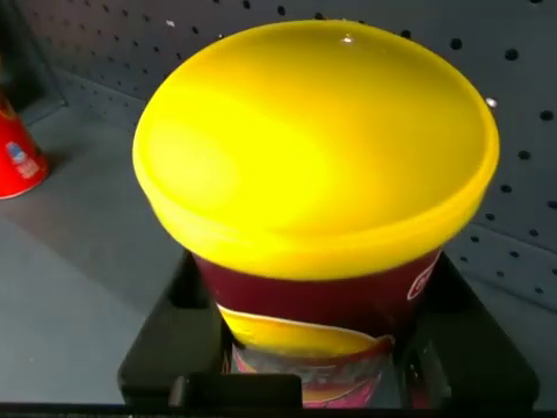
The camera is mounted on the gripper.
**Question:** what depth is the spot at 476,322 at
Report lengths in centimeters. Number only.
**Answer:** 7.9

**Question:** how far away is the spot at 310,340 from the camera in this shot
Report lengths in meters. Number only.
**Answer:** 0.074

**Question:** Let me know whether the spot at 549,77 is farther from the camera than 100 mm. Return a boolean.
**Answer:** True

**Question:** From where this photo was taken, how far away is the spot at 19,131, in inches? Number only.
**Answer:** 12.8

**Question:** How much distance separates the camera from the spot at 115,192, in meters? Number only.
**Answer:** 0.348

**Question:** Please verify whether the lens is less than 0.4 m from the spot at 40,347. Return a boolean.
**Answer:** True

